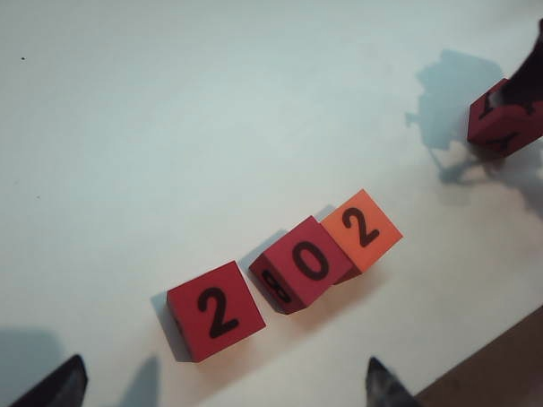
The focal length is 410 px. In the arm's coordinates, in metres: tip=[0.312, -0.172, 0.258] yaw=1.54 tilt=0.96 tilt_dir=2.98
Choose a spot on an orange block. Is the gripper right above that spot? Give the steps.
Orange block: pixel (358, 226)
Going straight down, the gripper lands at: (190, 390)
Gap right in the picture ~ 0.114 m
Gap up in the picture ~ 0.117 m
Picture right, in the arm's axes = (cos(yaw), sin(yaw)) = (cos(1.54), sin(1.54)) = (0.031, 1.000)
Picture up, in the arm's axes = (-sin(yaw), cos(yaw)) = (-1.000, 0.031)
Move = gap right * picture right + gap up * picture up = 0.114 * (0.031, 1.000) + 0.117 * (-1.000, 0.031) = (-0.113, 0.118) m
New position = tip + move = (0.312, -0.172) + (-0.113, 0.118) = (0.199, -0.054) m
Length of the move = sqrt((-0.113)**2 + 0.118**2) = 0.163 m
Lined up (within 0.02 m)? 0.163 >= 0.02, so no
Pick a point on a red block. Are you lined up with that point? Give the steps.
Red block: pixel (213, 308)
Going straight down, the gripper lands at: (190, 390)
Gap right in the picture ~ 0.009 m
Gap up in the picture ~ 0.048 m
Picture right, in the arm's axes = (cos(yaw), sin(yaw)) = (cos(1.54), sin(1.54)) = (0.031, 1.000)
Picture up, in the arm's axes = (-sin(yaw), cos(yaw)) = (-1.000, 0.031)
Move = gap right * picture right + gap up * picture up = 0.009 * (0.031, 1.000) + 0.048 * (-1.000, 0.031) = (-0.048, 0.010) m
New position = tip + move = (0.312, -0.172) + (-0.048, 0.010) = (0.264, -0.162) m
Length of the move = sqrt((-0.048)**2 + 0.010**2) = 0.049 m
Lined up (within 0.02 m)? 0.049 >= 0.02, so no
